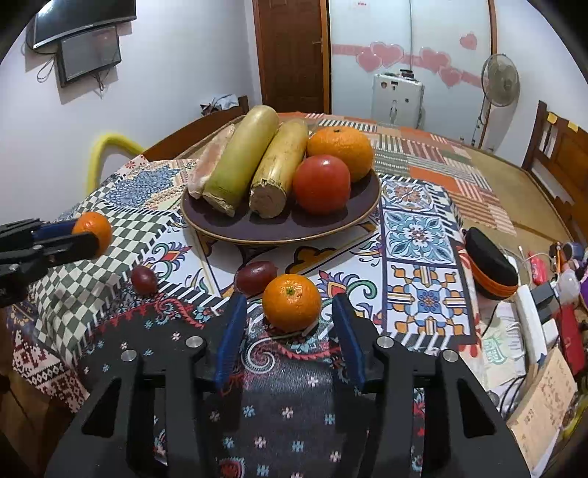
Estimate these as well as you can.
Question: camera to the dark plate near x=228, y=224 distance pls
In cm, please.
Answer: 18.3 cm

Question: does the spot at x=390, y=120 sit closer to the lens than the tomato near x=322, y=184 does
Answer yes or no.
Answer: No

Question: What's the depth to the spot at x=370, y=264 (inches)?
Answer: 6.4 in

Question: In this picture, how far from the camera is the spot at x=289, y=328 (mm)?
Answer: 120 mm

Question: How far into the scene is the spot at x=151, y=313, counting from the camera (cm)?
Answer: 13.8 cm

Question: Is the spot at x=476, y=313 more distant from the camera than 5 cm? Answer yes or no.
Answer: Yes

